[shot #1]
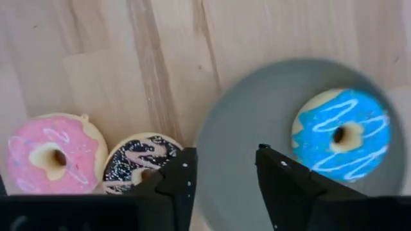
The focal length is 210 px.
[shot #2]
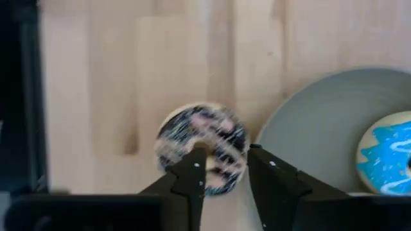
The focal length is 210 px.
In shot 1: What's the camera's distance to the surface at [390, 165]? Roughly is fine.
about 21 cm

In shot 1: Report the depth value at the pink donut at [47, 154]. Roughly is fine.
about 18 cm

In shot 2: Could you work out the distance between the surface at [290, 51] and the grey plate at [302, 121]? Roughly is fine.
about 7 cm

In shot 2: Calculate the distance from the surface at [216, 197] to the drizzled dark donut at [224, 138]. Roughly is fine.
about 7 cm

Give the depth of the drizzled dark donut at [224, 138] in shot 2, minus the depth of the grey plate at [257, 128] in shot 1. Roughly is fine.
-3 cm

